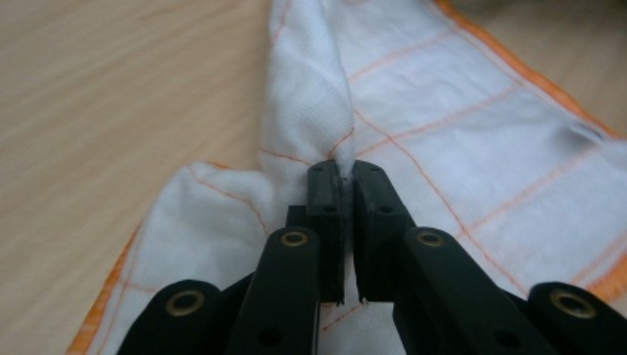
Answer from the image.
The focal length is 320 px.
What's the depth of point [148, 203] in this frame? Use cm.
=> Around 13.2 centimetres.
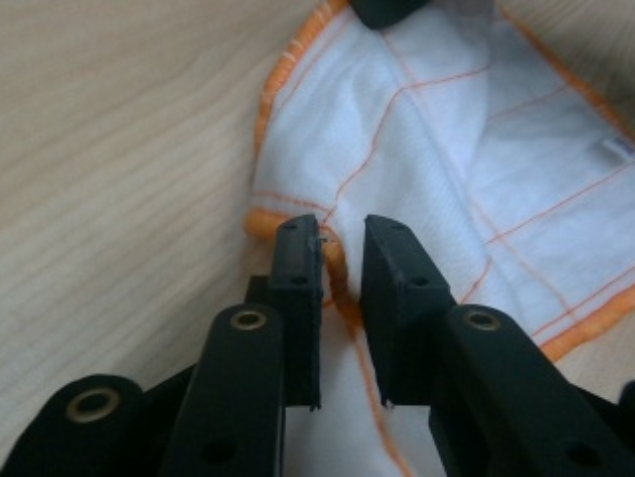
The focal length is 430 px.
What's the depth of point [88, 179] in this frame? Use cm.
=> Around 13.6 centimetres.
